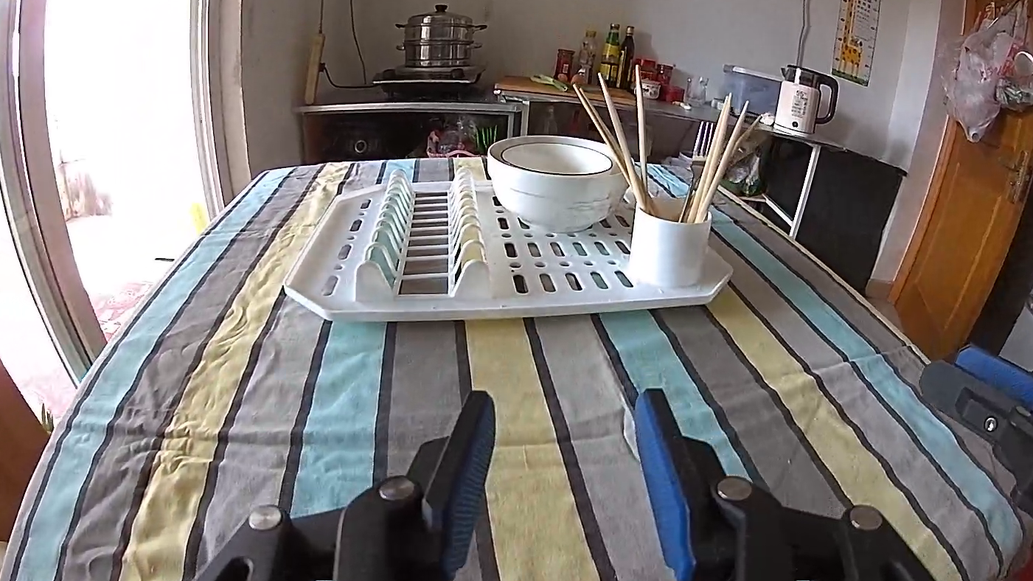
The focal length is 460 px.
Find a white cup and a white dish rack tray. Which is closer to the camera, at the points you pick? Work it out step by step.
White cup: at (669, 252), depth ≈ 36.7 cm
White dish rack tray: at (357, 279), depth ≈ 31.1 cm
Comparison: 31.1 < 36.7
Closer to the camera: white dish rack tray
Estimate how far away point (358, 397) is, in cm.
25.2
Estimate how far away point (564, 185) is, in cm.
40.6
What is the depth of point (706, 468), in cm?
8.3
